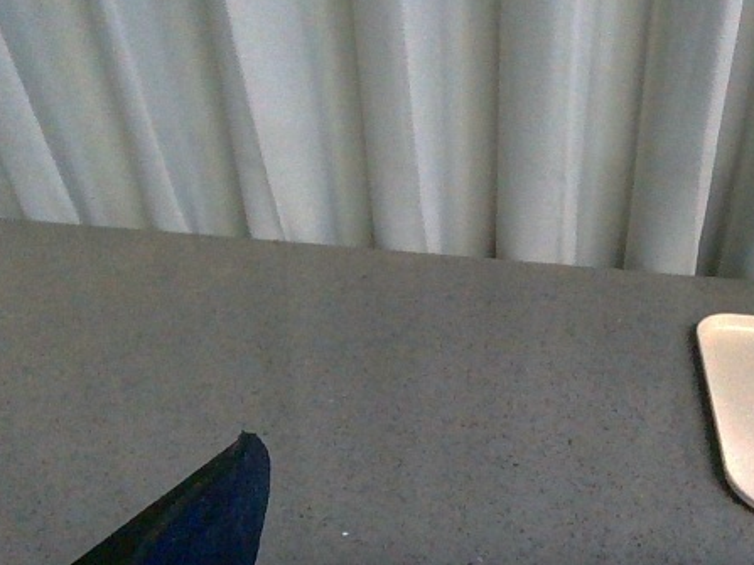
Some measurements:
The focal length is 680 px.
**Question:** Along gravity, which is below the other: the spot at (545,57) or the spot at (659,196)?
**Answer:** the spot at (659,196)

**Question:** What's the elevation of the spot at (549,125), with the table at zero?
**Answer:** 154 mm

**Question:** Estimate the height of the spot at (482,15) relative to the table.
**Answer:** 242 mm

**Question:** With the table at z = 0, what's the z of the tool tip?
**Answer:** 236 mm

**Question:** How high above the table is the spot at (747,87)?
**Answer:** 191 mm

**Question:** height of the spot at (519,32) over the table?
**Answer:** 232 mm

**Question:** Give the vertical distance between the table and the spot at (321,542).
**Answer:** 0 mm

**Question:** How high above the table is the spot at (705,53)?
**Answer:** 223 mm

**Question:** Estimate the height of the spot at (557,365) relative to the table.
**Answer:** 0 mm

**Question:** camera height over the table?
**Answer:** 305 mm

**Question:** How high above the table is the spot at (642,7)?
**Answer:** 254 mm

